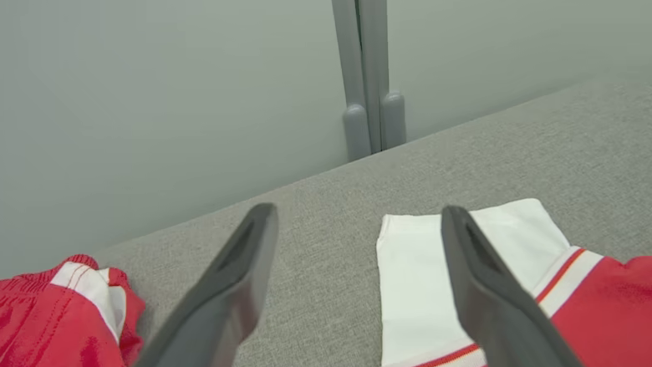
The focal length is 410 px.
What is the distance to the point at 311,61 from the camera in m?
0.581

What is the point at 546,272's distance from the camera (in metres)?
0.247

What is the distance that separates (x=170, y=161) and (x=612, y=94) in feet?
1.874

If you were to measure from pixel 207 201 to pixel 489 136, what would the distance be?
18.65 inches

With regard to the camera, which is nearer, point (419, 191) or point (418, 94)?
point (419, 191)

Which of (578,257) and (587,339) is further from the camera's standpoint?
(578,257)

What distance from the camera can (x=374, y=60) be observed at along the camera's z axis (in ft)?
2.002

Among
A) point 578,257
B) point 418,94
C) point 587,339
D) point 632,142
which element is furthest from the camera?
point 418,94

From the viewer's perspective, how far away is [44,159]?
0.557 metres

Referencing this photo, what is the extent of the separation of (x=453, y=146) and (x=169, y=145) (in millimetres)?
414

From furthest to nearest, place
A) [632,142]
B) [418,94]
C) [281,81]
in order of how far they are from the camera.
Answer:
1. [418,94]
2. [281,81]
3. [632,142]

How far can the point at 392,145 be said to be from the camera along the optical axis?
71.4cm

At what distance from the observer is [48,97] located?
509 mm

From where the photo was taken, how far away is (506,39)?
0.657 meters

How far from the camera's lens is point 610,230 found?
0.886 feet

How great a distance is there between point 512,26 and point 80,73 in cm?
62.7

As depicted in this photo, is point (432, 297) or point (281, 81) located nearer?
point (432, 297)

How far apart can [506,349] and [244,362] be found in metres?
0.217

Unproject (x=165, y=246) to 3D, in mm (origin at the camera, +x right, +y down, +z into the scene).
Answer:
(-134, 52, 344)

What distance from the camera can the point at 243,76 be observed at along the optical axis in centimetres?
56.6

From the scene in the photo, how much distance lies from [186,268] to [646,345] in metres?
0.302

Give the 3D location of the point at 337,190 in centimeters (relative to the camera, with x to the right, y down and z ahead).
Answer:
(1.1, 0.5, 35.5)

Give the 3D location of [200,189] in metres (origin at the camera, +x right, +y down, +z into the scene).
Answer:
(-0.202, 0.008, 0.667)
